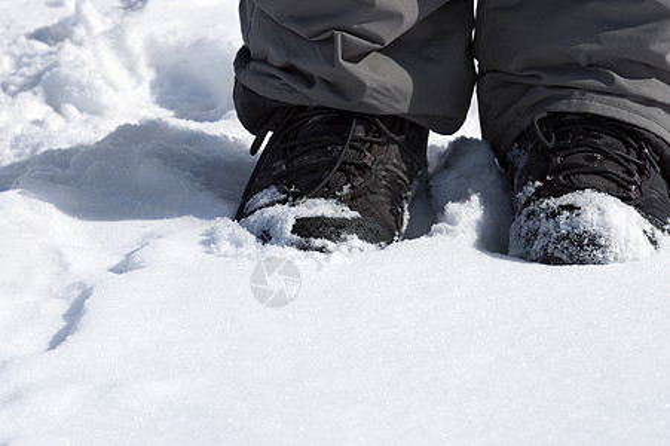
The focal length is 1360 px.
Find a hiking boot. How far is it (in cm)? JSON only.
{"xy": [333, 177], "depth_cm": 85.9}
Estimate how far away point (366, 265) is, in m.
0.793
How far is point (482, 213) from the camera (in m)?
0.859
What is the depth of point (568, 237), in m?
0.799
